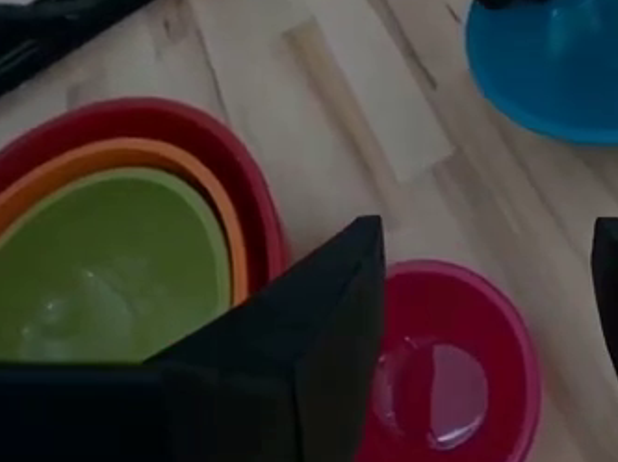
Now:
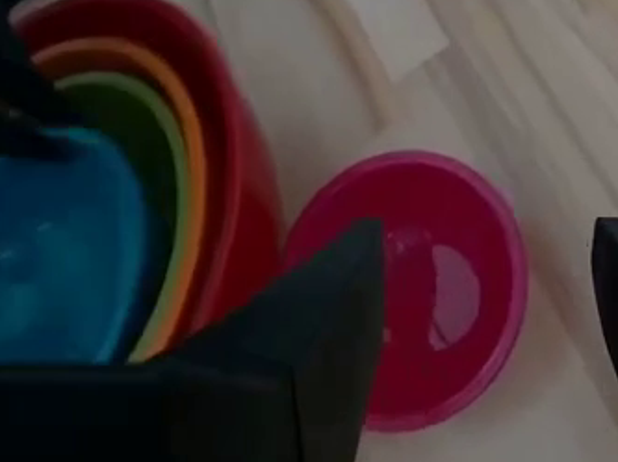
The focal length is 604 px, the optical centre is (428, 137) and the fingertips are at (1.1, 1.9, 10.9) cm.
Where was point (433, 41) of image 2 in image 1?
[439, 147]
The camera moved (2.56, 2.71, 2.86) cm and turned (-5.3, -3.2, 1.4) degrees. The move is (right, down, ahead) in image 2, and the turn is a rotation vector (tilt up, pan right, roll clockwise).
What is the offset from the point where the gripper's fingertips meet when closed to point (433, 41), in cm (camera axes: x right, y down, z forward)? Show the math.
Same point in image 1: (439, 147)
Lens distortion: small
Without the rotation = (439, 147) rotated by (5.3, 3.2, -1.4) degrees = (472, 90)
Shift in y = 90 − 41 = 49 px
Pixels from centre = 90 − 137 = -47 px
Depth = (focal length × move down − pixels from centre × move ahead) / shift = (604 × 2.71 − (-47) × 2.86) / 49 = (1636.84 − (-134.42)) / 49 = 1771.26 / 49 = 36.1 cm
Right of the camera = (x − centre x) × depth / focal length = (433 − 428) × 36.1 / 604 = 0.3 cm
Down from the camera = (y − centre y) × depth / focal length = (41 − 137) × 36.1 / 604 = -5.7 cm
From the fingertips = (right, down, depth) − fingertips = (0.3, -5.7, 36.1) − (1.1, 1.9, 10.9) = (-0.8, -7.6, 25.2) cm
Would the fingertips close on that exact spot? no
